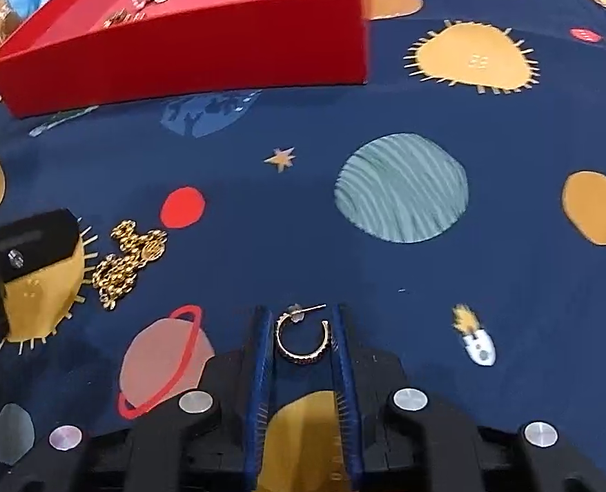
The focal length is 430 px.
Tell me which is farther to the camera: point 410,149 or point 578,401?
point 410,149

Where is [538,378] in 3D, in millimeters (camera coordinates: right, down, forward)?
(70, 41, 110)

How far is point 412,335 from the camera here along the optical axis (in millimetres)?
126

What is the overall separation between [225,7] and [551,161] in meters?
0.151

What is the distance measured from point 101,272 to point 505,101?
0.623 feet

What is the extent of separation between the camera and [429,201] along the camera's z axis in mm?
150

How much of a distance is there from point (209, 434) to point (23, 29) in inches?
11.82

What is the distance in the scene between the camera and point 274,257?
0.150m

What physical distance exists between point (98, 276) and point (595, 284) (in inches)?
7.27

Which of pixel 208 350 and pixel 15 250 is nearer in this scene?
pixel 15 250

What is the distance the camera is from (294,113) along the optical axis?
0.183 metres

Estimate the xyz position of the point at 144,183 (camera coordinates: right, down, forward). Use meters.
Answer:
(-0.070, -0.027, 0.180)

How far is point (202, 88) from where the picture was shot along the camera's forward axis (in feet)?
0.664

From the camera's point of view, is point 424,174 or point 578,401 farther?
point 424,174

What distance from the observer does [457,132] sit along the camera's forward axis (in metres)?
0.165

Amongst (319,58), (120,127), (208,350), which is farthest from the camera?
(120,127)

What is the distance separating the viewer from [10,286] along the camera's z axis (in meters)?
0.162

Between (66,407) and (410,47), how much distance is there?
0.228 m

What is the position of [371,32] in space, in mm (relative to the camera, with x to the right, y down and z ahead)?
(39, -118, 215)

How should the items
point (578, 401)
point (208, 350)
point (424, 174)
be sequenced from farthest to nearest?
point (424, 174) > point (208, 350) > point (578, 401)

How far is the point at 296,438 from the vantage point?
0.377ft

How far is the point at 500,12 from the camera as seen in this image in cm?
21.6

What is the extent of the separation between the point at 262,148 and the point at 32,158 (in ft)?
0.464
